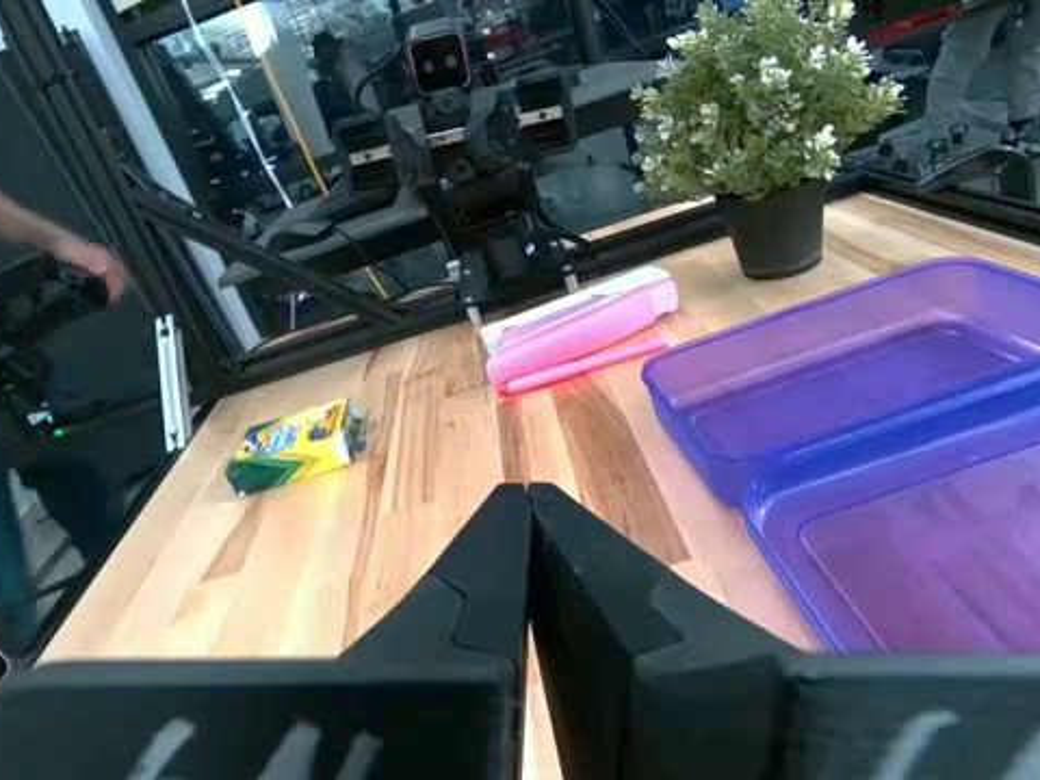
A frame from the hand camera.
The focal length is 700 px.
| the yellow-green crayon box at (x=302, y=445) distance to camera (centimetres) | 55 |
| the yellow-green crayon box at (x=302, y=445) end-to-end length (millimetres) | 112 |
